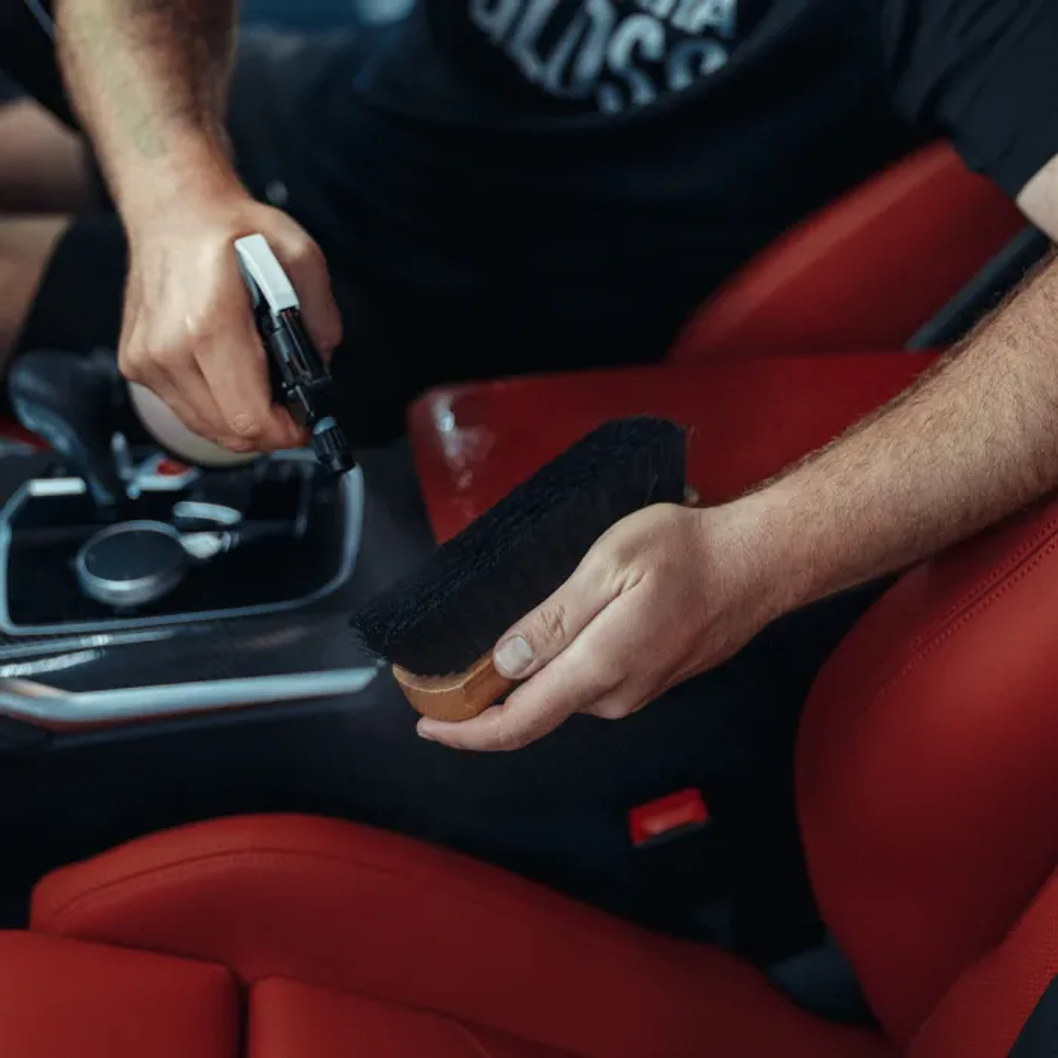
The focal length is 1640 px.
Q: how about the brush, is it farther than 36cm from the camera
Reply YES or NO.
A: YES
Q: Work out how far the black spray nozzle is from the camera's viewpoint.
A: 76.1cm
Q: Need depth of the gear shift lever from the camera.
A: 87.9cm
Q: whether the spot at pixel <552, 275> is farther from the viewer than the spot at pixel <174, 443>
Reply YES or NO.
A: YES
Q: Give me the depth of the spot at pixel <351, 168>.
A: 110.9cm
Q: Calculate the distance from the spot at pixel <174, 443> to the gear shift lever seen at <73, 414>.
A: 5.5cm
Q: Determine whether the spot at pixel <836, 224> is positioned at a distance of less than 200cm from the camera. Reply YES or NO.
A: YES
